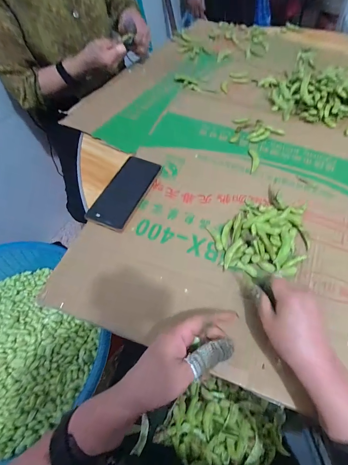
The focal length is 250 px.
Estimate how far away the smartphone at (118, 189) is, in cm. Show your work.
Edge pixels: (144, 159), (101, 225)
True size parallel to the image plane ≈ 14.8 cm
Size in pixels = sqrt((144 - 101)^2 + (225 - 159)^2) = 79 px
Distance from the camera = focal length * true size / size in pixels = 250 * 14.8 / 79 = 46.8 cm
